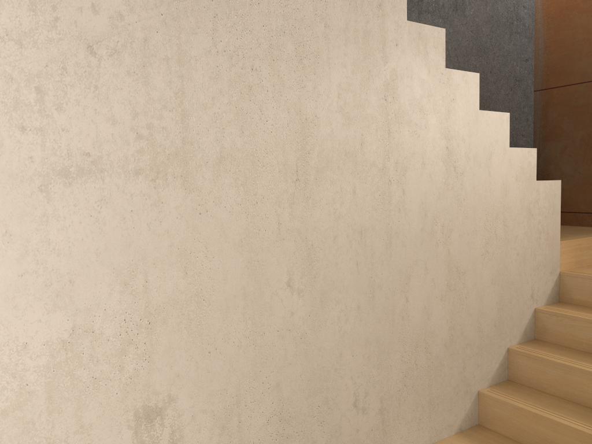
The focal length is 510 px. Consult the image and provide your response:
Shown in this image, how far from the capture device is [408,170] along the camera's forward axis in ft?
7.58

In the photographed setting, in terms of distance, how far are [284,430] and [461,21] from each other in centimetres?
302

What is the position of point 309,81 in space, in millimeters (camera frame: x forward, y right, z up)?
(1990, 53, 544)

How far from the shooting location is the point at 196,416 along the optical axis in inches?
70.8

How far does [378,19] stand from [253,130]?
785 millimetres

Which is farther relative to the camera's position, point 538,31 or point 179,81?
point 538,31

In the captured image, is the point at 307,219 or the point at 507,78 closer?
the point at 307,219

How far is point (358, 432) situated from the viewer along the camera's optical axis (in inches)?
87.5

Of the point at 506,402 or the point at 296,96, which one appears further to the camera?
the point at 506,402

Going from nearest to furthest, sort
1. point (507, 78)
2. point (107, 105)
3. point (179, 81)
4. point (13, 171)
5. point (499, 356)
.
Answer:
point (13, 171)
point (107, 105)
point (179, 81)
point (499, 356)
point (507, 78)

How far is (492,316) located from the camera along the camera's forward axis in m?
2.70

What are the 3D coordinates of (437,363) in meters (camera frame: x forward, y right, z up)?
(2.48, 0.68, -0.68)

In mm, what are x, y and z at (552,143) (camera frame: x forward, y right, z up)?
(4047, 2029, 623)

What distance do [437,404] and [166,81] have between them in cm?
193

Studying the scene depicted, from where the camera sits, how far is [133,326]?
1.66 metres

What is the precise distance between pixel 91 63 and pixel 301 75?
77cm

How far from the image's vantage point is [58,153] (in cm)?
151

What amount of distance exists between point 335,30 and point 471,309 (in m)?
1.52

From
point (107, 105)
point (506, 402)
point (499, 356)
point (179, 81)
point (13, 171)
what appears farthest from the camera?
point (499, 356)

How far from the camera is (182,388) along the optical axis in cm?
177

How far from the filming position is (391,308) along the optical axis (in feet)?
7.51

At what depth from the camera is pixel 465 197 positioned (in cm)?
253

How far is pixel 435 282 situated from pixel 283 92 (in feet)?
3.85
